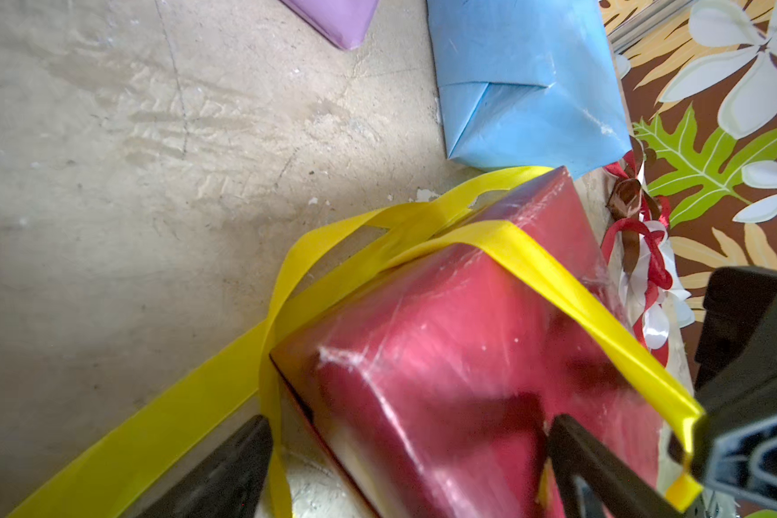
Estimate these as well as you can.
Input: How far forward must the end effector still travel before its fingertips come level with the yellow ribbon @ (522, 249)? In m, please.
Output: approximately 0.022 m
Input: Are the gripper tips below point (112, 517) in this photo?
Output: no
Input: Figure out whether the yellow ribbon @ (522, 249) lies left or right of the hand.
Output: right
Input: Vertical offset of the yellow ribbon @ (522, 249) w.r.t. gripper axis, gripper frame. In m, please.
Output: 0.050 m up
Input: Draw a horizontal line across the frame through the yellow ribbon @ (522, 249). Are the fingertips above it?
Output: no
